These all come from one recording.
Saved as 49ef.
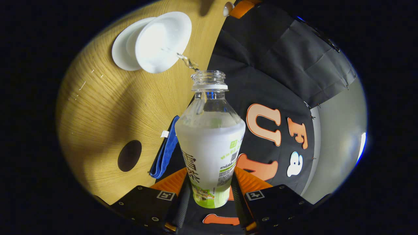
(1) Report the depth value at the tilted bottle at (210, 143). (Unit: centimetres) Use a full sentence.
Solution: The camera's distance to the tilted bottle at (210, 143) comes out to 7.0 centimeters.
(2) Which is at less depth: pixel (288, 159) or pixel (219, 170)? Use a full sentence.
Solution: Checking pixel (288, 159) against pixel (219, 170), the one with less depth is pixel (219, 170).
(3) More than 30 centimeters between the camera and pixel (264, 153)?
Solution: yep
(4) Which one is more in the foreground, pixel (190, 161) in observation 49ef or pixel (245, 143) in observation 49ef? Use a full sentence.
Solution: Between pixel (190, 161) in observation 49ef and pixel (245, 143) in observation 49ef, the one that comes first in depth is pixel (190, 161) in observation 49ef.
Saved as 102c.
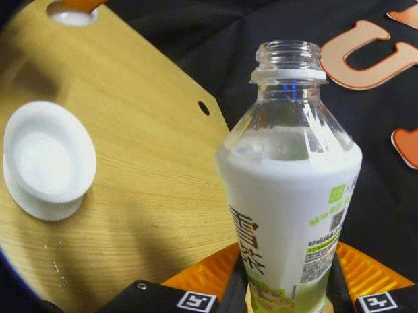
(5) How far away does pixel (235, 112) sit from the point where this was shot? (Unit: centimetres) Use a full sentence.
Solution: The range from the camera to pixel (235, 112) is 66.7 centimeters.
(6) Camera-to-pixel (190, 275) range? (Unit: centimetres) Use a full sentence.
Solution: The distance between the lens and pixel (190, 275) is 10.5 centimeters.
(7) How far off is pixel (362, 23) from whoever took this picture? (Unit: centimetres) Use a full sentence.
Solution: Measured from the camera, pixel (362, 23) is 40.4 centimeters away.
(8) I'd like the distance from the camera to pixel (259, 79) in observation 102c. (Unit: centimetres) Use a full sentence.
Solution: The scene depth at pixel (259, 79) in observation 102c is 8.1 centimeters.
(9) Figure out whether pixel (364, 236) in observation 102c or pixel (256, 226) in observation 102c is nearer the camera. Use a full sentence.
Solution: When pixel (256, 226) in observation 102c and pixel (364, 236) in observation 102c are compared by distance to the camera, the closer is pixel (256, 226) in observation 102c.
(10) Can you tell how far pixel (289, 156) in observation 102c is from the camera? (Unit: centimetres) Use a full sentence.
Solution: Pixel (289, 156) in observation 102c is at a depth of 7.0 centimeters.
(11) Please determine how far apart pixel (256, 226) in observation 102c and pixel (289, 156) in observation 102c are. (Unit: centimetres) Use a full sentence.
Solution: Taking depth into account, pixel (256, 226) in observation 102c and pixel (289, 156) in observation 102c are 3.7 centimeters apart.
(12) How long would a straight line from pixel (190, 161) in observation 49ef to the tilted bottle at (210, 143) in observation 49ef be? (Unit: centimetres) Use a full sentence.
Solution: The distance from pixel (190, 161) in observation 49ef to the tilted bottle at (210, 143) in observation 49ef is 3.2 centimeters.
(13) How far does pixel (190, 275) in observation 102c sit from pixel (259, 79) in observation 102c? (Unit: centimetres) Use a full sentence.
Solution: Pixel (190, 275) in observation 102c lies at a distance from pixel (259, 79) in observation 102c of about 11.7 centimeters.
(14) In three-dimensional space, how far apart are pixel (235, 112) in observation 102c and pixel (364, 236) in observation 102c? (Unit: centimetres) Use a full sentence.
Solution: Measured in 3D, the distance from pixel (235, 112) in observation 102c to pixel (364, 236) in observation 102c is 54.5 centimeters.
